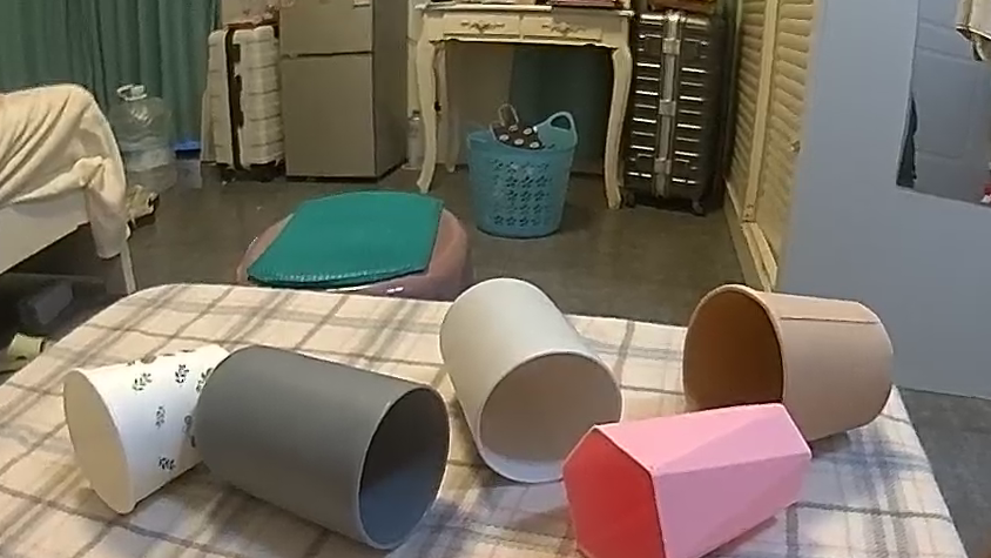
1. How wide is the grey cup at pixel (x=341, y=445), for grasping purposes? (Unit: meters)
0.066 metres
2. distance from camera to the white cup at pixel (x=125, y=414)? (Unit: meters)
0.286 metres
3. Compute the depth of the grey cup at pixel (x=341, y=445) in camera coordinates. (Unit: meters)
0.271 metres
